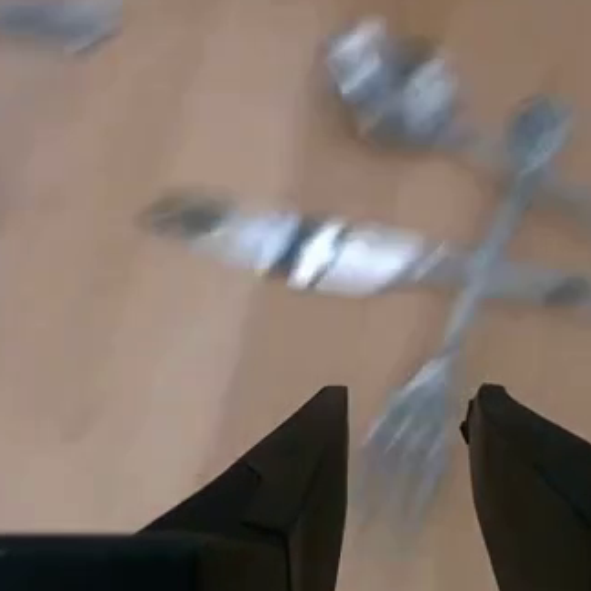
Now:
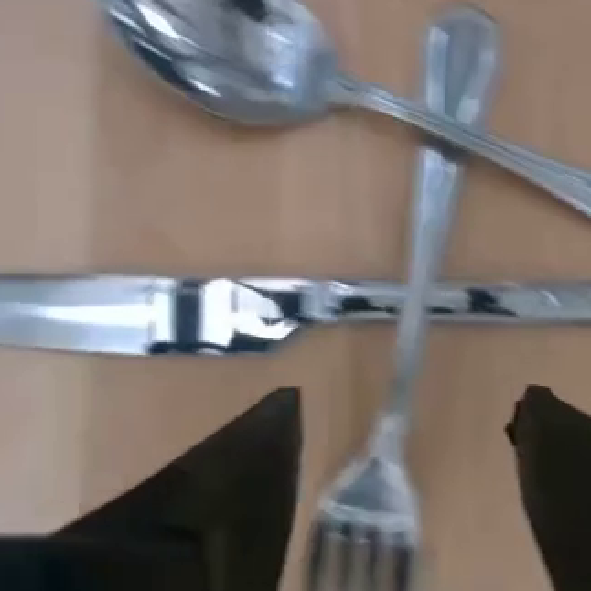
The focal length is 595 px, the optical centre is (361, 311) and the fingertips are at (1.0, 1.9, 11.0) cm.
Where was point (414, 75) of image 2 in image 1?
[502, 139]
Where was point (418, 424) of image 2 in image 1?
[461, 365]
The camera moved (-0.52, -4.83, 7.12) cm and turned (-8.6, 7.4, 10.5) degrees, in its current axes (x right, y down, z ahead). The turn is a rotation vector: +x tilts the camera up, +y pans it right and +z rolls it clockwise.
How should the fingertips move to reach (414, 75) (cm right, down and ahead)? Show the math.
Match in image 1: (502, 139)
Lens distortion: small
Corrected for the turn = (502, 139) rotated by (8.6, -7.4, -10.5) degrees = (386, 25)
Disparity in y = 25 - 75 = -50 px
Pixels from centre = 25 - 311 = -286 px
Depth = (focal length * move down - pixels from centre * move ahead) / disparity = (595 * (-4.83) - (-286) * 7.12) / (-50) = (-2873.85 - (-2036.32)) / (-50) = -837.53 / (-50) = 16.8 cm
Right of the camera = (x - centre x) * depth / focal length = (414 - 361) * 16.8 / 595 = 1.5 cm
Down from the camera = (y - centre y) * depth / focal length = (75 - 311) * 16.8 / 595 = -6.7 cm
From the fingertips = (right, down, depth) - fingertips = (1.5, -6.7, 16.8) - (1.0, 1.9, 11.0) = (0.5, -8.6, 5.8) cm
Between the fingers? no
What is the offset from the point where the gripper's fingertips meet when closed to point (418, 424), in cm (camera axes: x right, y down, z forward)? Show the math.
Match in image 1: (461, 365)
Lens distortion: small
Corrected for the turn = (461, 365) rotated by (8.6, -7.4, -10.5) degrees = (383, 264)
Disparity in y = 264 - 424 = -160 px
Pixels from centre = 264 - 311 = -47 px
Depth = (focal length * move down - pixels from centre * move ahead) / disparity = (595 * (-4.83) - (-47) * 7.12) / (-160) = (-2873.85 - (-334.64)) / (-160) = -2539.21 / (-160) = 15.9 cm
Right of the camera = (x - centre x) * depth / focal length = (418 - 361) * 15.9 / 595 = 1.5 cm
Down from the camera = (y - centre y) * depth / focal length = (424 - 311) * 15.9 / 595 = 3.0 cm
From the fingertips = (right, down, depth) - fingertips = (1.5, 3.0, 15.9) - (1.0, 1.9, 11.0) = (0.5, 1.1, 4.9) cm
Between the fingers? no
